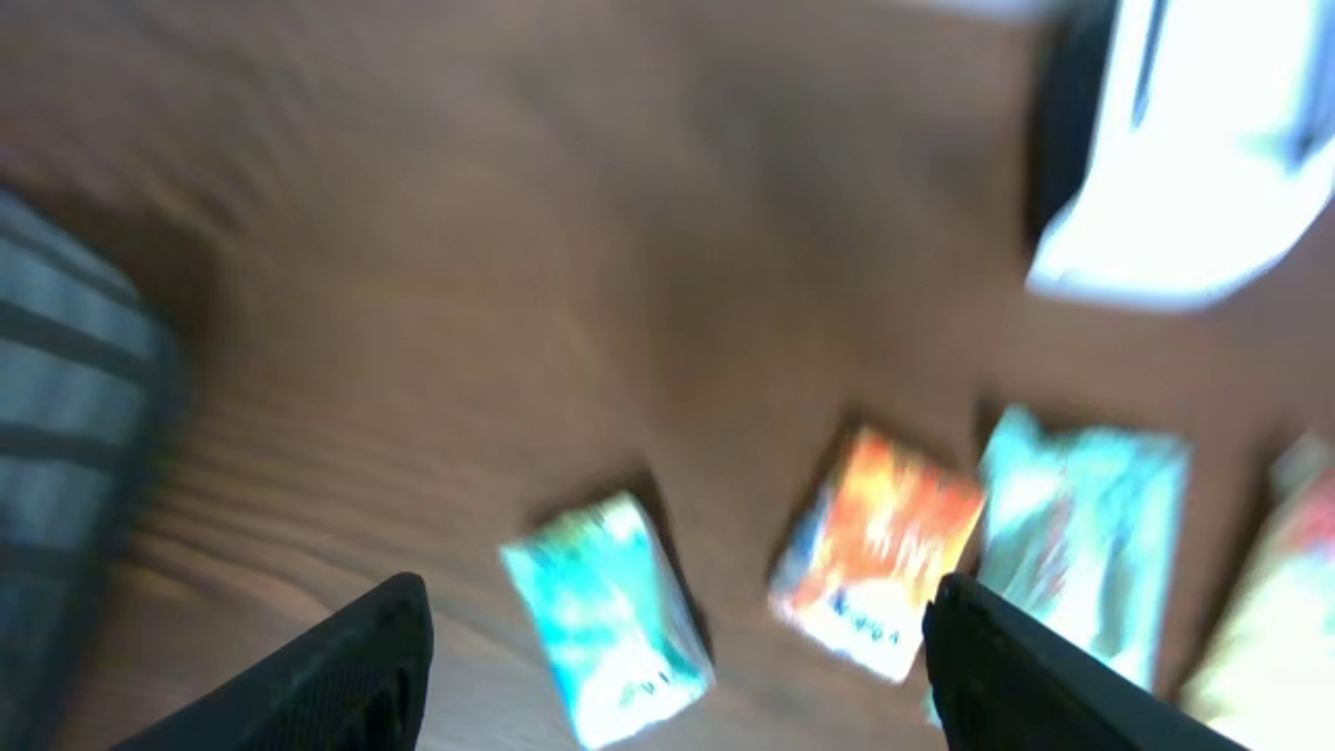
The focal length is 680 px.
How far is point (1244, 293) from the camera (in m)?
0.306
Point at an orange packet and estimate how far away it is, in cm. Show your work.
Pixel: (879, 543)
Edge pixels: (827, 648), (925, 459)
Span in pixels = sqrt((925 - 827)^2 + (648 - 459)^2) = 213 px
Physical span ≈ 7.8 cm
Distance = focal length * physical span / span in pixels = 680 * 7.8 / 213 = 24.9 cm
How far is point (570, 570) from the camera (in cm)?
23.6
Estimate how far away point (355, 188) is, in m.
0.299
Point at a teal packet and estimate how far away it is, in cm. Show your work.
Pixel: (591, 572)
Edge pixels: (545, 646), (680, 590)
Span in pixels = sqrt((680 - 545)^2 + (646 - 590)^2) = 146 px
Physical span ≈ 5.1 cm
Distance = focal length * physical span / span in pixels = 680 * 5.1 / 146 = 23.8 cm
